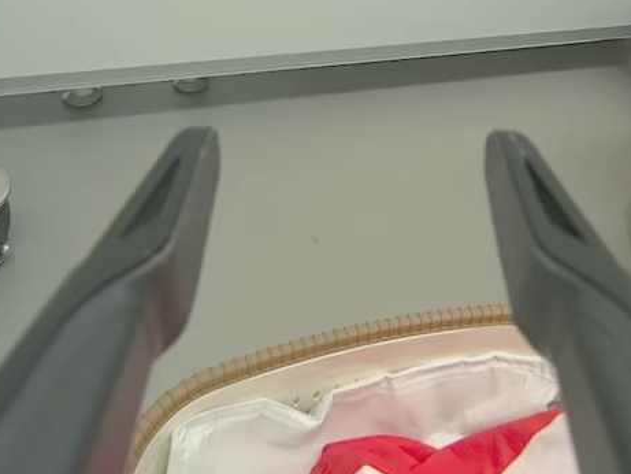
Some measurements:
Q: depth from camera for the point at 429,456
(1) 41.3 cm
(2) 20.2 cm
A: 1
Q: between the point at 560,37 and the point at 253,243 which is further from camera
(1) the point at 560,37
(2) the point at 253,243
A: 1
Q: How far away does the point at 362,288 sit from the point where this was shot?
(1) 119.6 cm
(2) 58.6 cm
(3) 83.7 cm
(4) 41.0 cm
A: 2
